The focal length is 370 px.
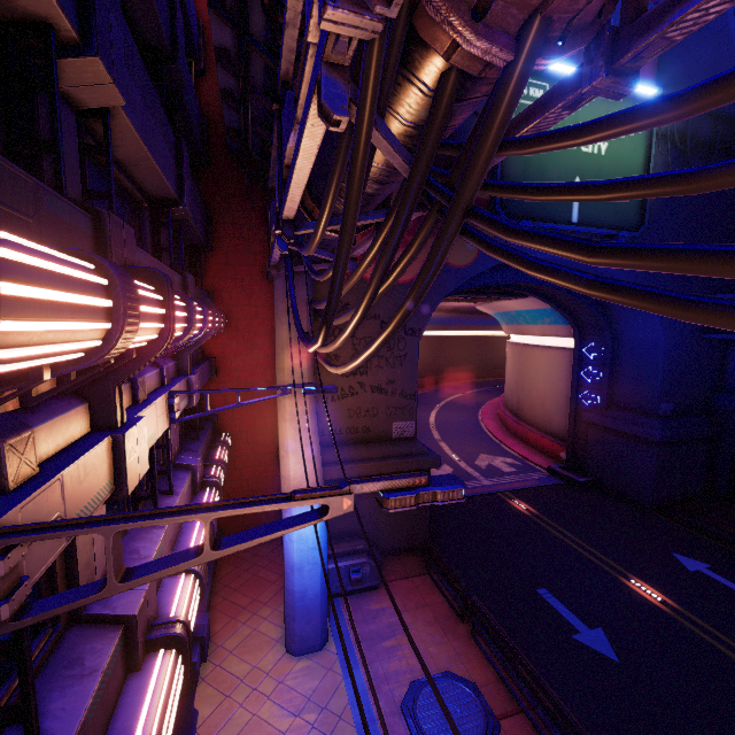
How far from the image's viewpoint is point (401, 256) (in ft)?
15.9

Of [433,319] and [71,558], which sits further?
[433,319]

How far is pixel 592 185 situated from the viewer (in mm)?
2350

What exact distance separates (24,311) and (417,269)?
13162 millimetres

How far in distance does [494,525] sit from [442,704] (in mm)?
16435

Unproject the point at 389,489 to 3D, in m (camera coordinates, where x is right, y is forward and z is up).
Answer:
(0.18, 2.89, -0.96)

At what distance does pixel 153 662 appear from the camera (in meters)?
4.65

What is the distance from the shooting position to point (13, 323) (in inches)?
65.0

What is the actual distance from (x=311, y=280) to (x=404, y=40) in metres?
8.85

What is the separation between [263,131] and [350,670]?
11795 mm

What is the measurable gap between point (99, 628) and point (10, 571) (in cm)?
284

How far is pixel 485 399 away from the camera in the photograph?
4688 centimetres

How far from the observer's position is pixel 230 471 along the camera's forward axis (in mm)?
14750

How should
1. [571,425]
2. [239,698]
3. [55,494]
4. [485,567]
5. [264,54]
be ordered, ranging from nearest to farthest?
[55,494], [264,54], [239,698], [485,567], [571,425]

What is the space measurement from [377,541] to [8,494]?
13278 millimetres

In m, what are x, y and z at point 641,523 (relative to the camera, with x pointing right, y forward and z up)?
(12.94, 17.36, -7.35)

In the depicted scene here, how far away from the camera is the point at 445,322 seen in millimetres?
57062

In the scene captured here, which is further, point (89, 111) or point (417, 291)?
point (89, 111)

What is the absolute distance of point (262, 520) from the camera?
15344mm

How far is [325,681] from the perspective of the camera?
9297 millimetres

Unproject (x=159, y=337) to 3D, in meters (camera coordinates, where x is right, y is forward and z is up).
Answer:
(-2.50, 4.41, 0.36)

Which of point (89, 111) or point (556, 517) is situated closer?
point (89, 111)

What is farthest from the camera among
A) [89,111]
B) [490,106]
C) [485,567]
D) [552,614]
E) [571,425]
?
[571,425]
